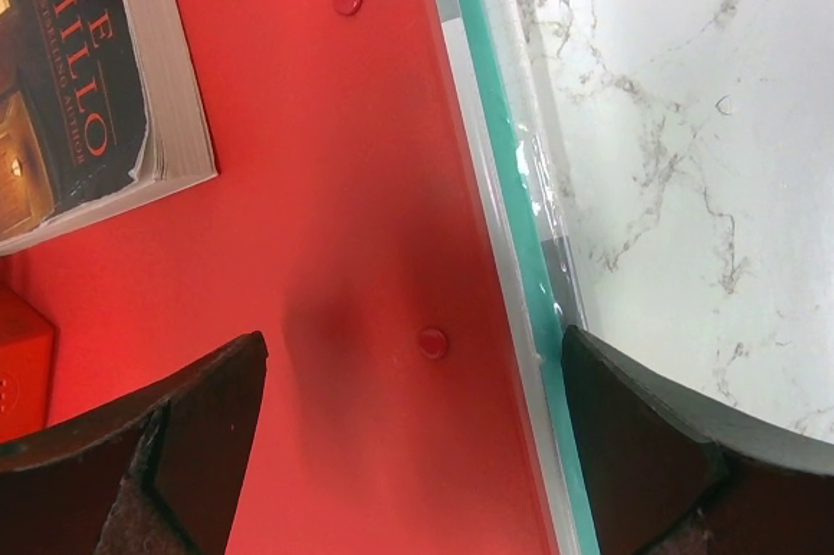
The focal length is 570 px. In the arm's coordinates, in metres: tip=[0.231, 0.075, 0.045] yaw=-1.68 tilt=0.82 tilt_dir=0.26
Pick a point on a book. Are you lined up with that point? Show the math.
Book: at (79, 125)
Spot straight below the gripper: (421, 339)
Gap right in the picture: about -0.100 m
Gap up in the picture: about 0.061 m
Picture right, in the arm's axes = (cos(yaw), sin(yaw)) = (cos(-1.68), sin(-1.68)) = (-0.109, -0.994)
Picture up, in the arm's axes = (-sin(yaw), cos(yaw)) = (0.994, -0.109)
Move = gap right * picture right + gap up * picture up = -0.100 * (-0.109, -0.994) + 0.061 * (0.994, -0.109) = (0.072, 0.093) m
Goal = tip + move = (0.231, 0.075) + (0.072, 0.093) = (0.303, 0.168) m
Distance to move = sqrt(0.072^2 + 0.093^2) = 0.118 m
Lined up (within 0.02 m)? 0.118 >= 0.02, so no
